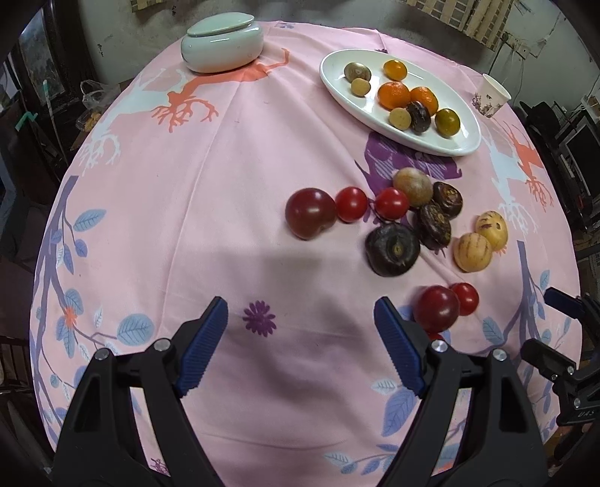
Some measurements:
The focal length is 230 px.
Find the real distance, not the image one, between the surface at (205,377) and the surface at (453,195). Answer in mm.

Approx. 286 mm.

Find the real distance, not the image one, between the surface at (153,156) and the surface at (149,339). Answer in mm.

Approx. 189 mm.

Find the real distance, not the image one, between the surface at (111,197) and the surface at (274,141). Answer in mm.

Approx. 189 mm.

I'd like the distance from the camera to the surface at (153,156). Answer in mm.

Approx. 206 mm.

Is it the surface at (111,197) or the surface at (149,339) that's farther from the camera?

The surface at (111,197).

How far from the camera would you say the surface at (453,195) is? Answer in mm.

Approx. 201 mm.

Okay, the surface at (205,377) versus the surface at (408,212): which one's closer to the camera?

The surface at (205,377).

